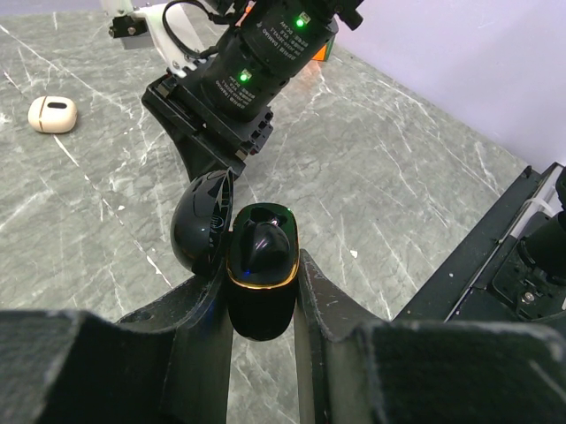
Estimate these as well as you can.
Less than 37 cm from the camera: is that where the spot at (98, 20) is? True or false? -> False
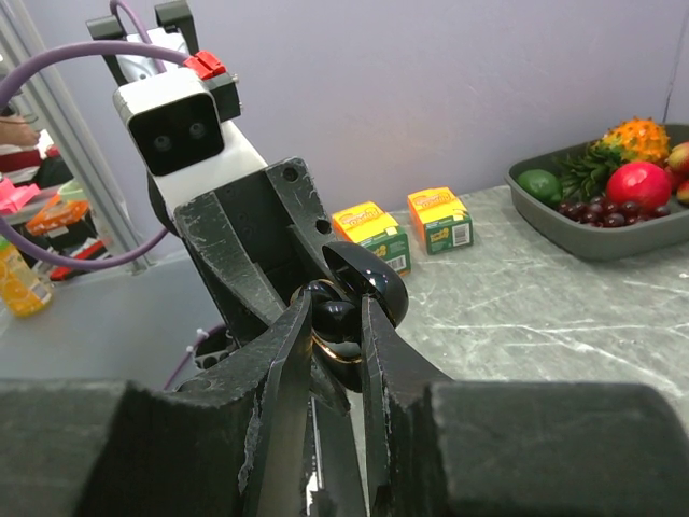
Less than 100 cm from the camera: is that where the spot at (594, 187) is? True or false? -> True
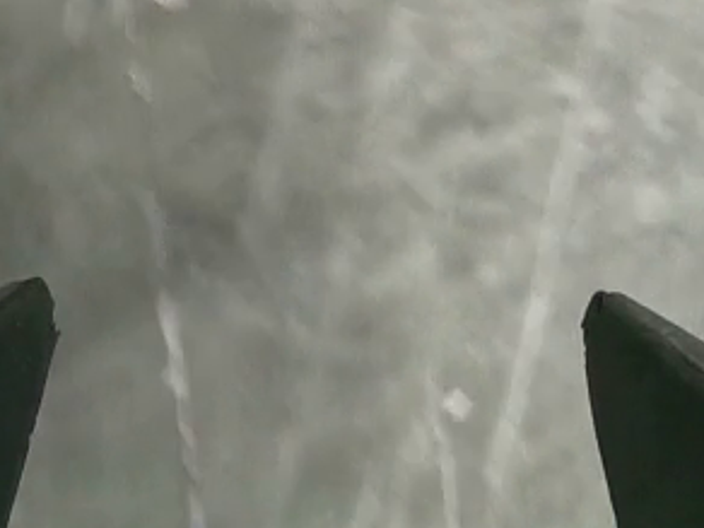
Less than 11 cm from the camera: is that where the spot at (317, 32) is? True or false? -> False
